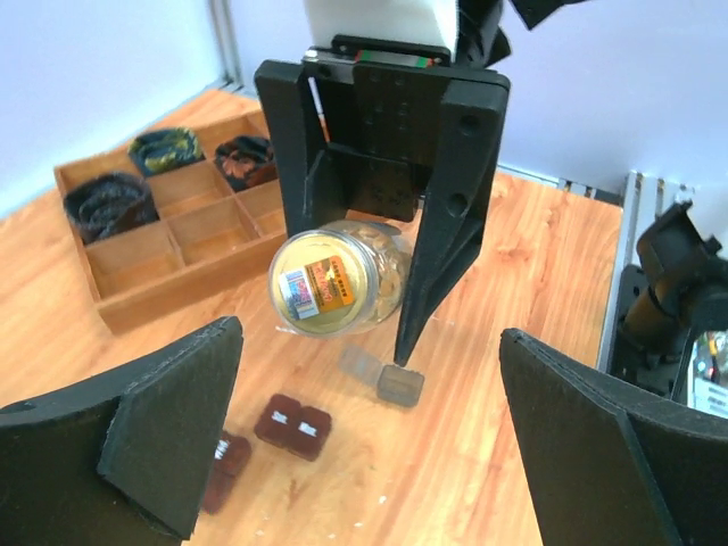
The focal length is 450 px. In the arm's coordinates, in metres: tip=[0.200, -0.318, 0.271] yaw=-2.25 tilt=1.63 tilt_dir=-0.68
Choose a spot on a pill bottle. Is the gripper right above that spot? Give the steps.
Pill bottle: at (337, 275)
Where the gripper would land: (365, 534)
Offset right in the picture ≈ -0.011 m
Offset up in the picture ≈ 0.020 m
Picture right, in the arm's axes = (cos(yaw), sin(yaw)) = (cos(-2.25), sin(-2.25)) = (-0.628, -0.778)
Picture up, in the arm's axes = (-sin(yaw), cos(yaw)) = (0.778, -0.628)
Move = offset right × picture right + offset up × picture up = -0.011 × (-0.628, -0.778) + 0.020 × (0.778, -0.628) = (0.022, -0.004) m
Goal = tip + move = (0.200, -0.318) + (0.022, -0.004) = (0.222, -0.322) m
Distance to move = √(0.022² + (-0.004)²) = 0.022 m
Lined up (within 0.02 m)? 0.022 ≥ 0.02, so no
